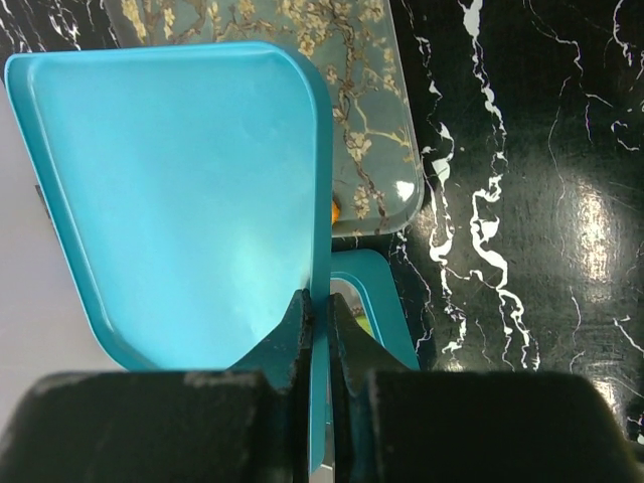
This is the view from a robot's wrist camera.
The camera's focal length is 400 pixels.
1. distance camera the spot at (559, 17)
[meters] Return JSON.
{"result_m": 0.244}
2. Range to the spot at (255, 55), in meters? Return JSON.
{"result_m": 0.129}
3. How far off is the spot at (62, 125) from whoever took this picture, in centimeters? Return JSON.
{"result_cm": 19.1}
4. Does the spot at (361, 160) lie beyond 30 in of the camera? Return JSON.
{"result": false}
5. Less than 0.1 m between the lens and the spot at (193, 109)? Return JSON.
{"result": false}
